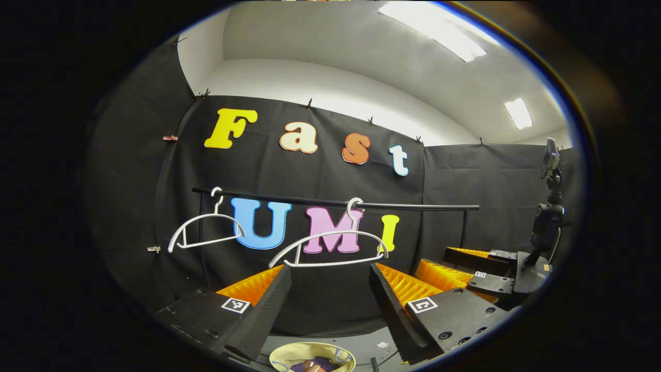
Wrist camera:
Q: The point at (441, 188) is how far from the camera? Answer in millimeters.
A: 1014
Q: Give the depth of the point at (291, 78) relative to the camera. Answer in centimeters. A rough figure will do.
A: 152
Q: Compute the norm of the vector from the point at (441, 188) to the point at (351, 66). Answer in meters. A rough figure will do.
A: 2.17
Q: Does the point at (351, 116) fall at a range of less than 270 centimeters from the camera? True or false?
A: True.
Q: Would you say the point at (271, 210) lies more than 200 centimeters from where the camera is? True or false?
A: False.
